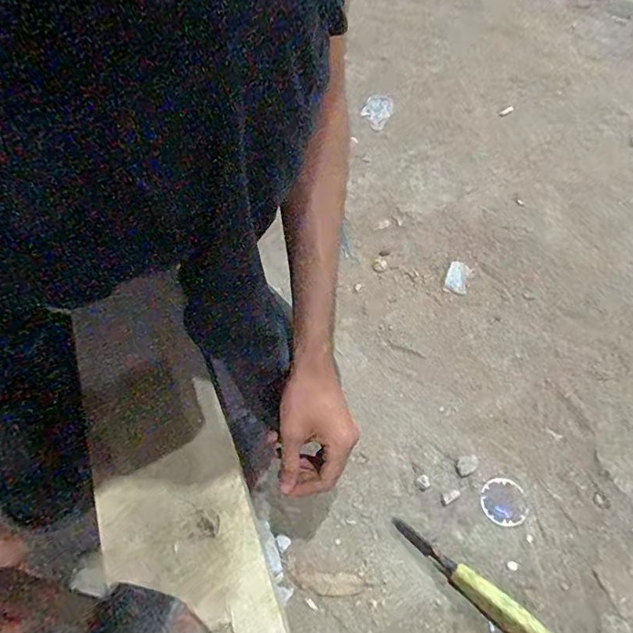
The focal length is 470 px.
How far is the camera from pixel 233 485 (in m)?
0.447

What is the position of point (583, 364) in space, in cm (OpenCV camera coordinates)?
(36.1, 6.5, 63.3)

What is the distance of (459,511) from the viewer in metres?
0.553

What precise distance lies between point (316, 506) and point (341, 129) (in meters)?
0.414

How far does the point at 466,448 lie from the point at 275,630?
12.34 inches

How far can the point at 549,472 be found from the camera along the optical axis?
566 millimetres

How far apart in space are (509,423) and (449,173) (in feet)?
1.452

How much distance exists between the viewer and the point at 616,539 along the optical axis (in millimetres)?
519

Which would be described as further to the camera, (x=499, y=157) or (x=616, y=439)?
(x=499, y=157)

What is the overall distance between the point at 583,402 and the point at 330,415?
364mm

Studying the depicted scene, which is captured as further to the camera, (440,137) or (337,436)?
(440,137)

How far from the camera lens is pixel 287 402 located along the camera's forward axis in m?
0.459

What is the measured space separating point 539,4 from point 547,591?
1.244 meters

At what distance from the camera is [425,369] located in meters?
0.646

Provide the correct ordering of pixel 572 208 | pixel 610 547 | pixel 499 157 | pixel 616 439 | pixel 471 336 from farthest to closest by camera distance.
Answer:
pixel 499 157 → pixel 572 208 → pixel 471 336 → pixel 616 439 → pixel 610 547

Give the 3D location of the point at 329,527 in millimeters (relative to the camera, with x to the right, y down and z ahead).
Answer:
(15, 243, 540)

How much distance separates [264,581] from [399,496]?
214 mm

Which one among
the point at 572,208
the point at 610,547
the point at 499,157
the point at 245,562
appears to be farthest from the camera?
the point at 499,157

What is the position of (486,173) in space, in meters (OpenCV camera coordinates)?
(0.297, -0.249, 0.814)

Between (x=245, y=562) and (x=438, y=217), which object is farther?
(x=438, y=217)

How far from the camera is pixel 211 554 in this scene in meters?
0.416

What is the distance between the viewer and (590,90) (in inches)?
36.70

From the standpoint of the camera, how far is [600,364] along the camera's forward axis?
0.631 metres
